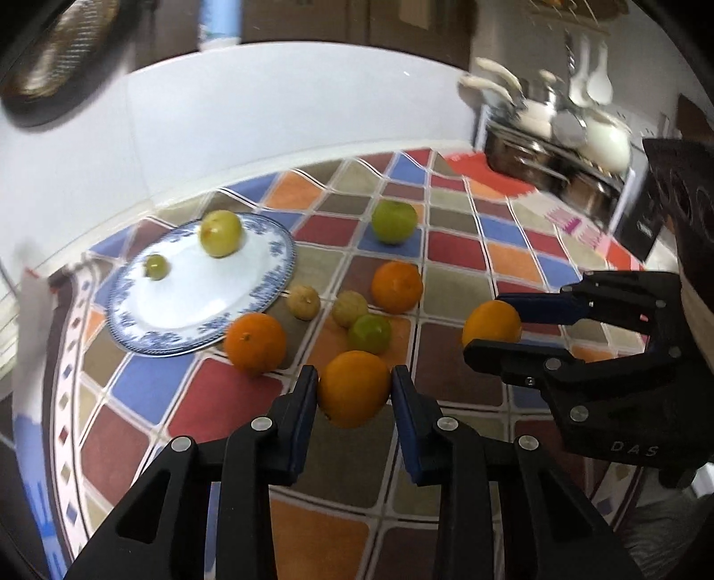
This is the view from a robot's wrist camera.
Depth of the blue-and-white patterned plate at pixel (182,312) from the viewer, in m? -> approx. 0.211 metres
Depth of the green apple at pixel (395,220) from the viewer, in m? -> approx. 0.266 metres
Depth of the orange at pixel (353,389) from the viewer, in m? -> approx. 0.109 metres
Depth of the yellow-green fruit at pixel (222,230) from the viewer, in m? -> approx. 0.244 metres
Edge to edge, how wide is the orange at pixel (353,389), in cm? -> approx. 3.5 centimetres
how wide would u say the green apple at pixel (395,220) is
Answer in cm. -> approx. 4.7 centimetres
